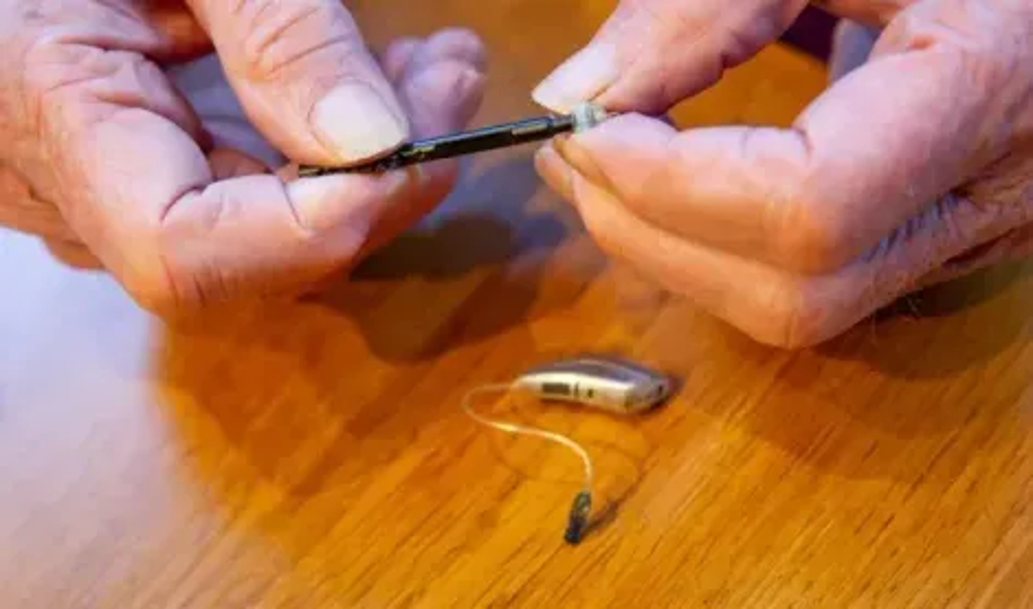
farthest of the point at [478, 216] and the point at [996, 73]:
The point at [478, 216].
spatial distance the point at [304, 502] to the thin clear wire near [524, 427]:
4.1 centimeters.
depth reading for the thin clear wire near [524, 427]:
36.4 centimeters.
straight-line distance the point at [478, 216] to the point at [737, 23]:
6.8 centimeters.
